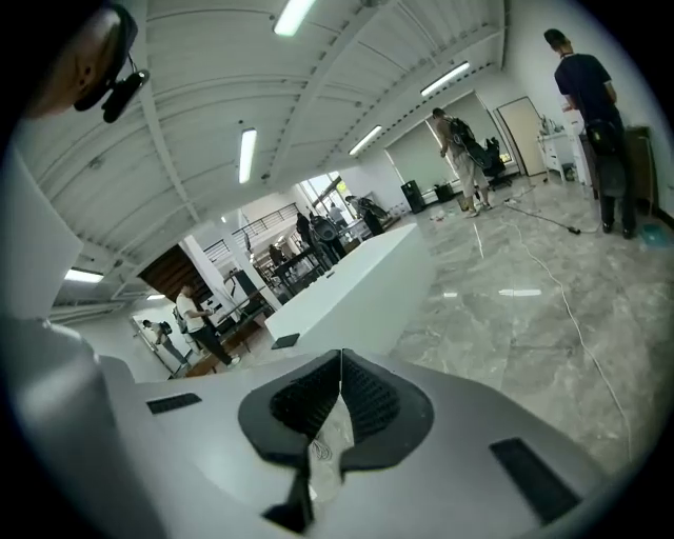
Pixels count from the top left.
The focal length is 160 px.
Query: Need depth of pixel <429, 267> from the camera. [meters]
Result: 1.363 m
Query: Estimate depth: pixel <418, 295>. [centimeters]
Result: 122.0 cm
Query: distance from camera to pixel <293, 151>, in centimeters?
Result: 274.0 cm
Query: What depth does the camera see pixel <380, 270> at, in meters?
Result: 0.989 m
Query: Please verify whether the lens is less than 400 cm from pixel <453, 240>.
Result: yes
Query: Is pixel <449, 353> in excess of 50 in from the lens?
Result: no
